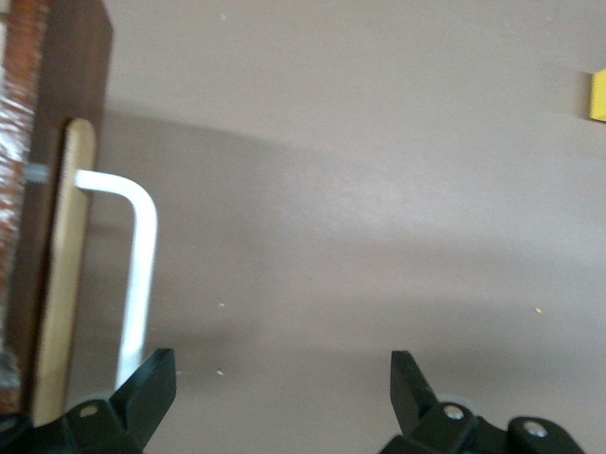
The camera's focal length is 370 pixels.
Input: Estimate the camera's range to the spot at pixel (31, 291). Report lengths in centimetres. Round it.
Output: 12 centimeters
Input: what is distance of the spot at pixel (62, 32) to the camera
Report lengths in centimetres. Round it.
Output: 12 centimeters
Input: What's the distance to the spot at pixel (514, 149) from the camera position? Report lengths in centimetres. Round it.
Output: 36 centimeters
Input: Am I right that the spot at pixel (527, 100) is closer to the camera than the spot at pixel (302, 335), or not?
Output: no
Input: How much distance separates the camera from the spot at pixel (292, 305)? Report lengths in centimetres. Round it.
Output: 31 centimeters
